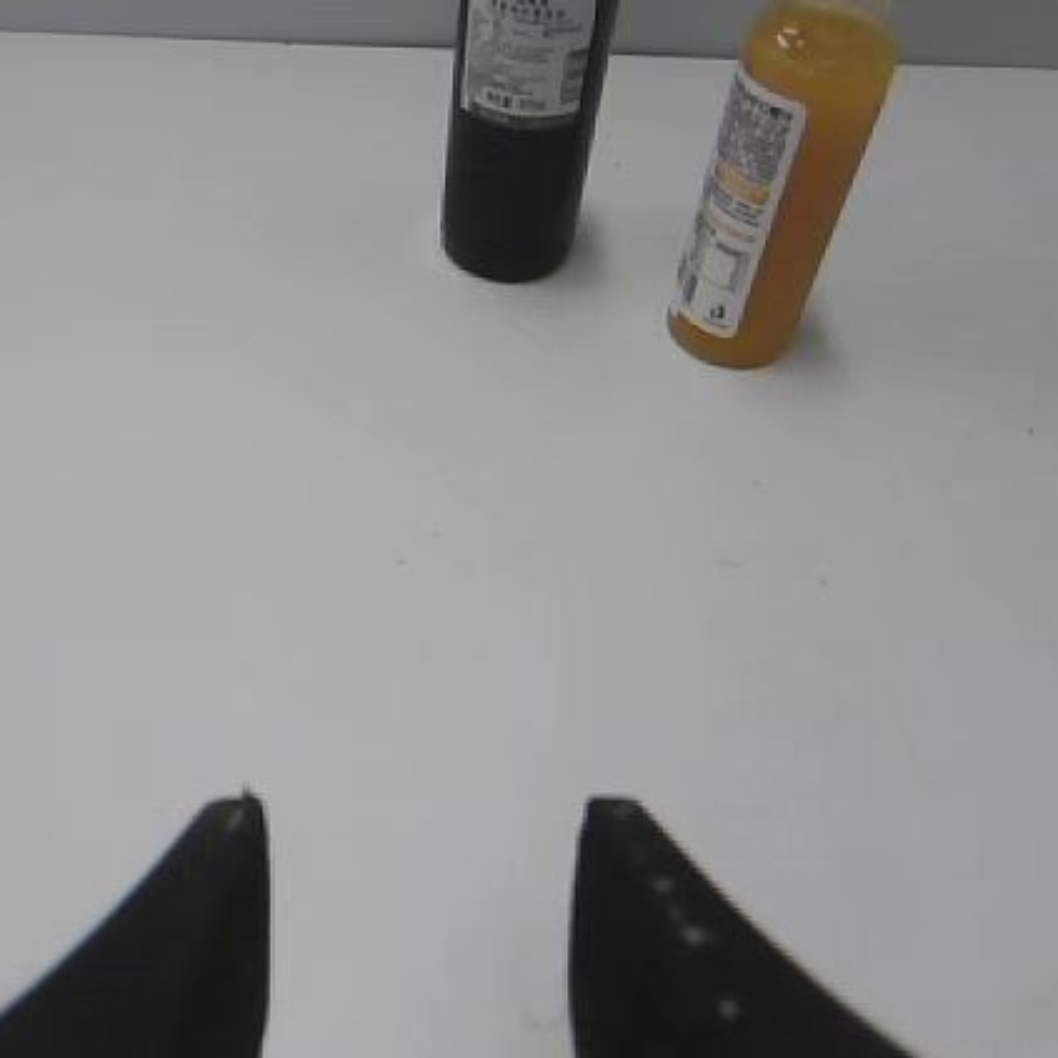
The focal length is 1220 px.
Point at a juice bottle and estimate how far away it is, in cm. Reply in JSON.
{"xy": [819, 63], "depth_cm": 41.8}
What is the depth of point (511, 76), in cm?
47.1
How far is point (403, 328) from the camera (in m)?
0.53
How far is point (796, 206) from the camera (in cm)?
45.6
